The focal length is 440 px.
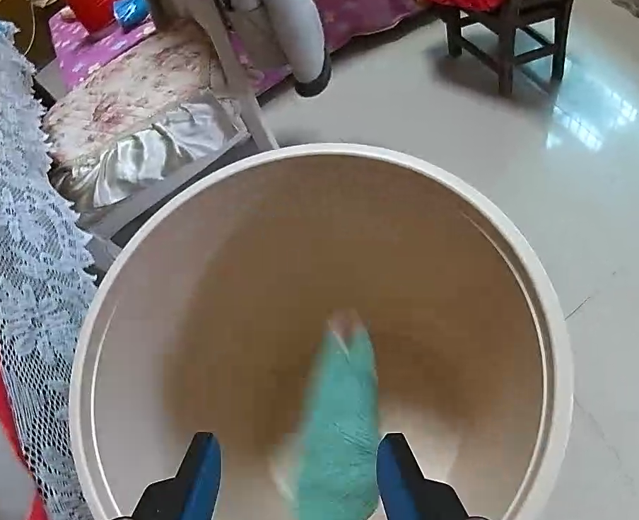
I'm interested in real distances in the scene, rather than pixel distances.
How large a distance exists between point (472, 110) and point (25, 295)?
1199mm

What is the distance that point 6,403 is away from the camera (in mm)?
210

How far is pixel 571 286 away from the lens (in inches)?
34.53

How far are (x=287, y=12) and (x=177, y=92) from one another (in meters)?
0.267

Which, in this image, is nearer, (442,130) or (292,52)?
(292,52)

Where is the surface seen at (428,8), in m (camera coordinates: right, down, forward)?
(0.314, -0.733, 1.078)

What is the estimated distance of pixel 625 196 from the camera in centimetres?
95.0

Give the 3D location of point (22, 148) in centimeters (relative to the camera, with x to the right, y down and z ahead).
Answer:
(-41.8, -18.0, 51.0)

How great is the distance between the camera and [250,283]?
0.340 meters

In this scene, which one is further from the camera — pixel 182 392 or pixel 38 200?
pixel 38 200

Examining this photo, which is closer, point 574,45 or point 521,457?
point 521,457

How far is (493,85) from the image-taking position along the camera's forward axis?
3.950 feet

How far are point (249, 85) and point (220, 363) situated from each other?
560mm

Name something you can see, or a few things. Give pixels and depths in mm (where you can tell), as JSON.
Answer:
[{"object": "blurred teal wrapper", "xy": [341, 442]}, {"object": "covered chair", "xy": [146, 116], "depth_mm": 713}, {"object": "bin", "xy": [541, 286], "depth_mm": 188}]

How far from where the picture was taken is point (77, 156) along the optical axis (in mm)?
710

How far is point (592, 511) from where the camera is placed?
0.636 meters

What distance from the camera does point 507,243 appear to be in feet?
0.666

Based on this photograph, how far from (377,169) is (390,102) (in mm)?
1094
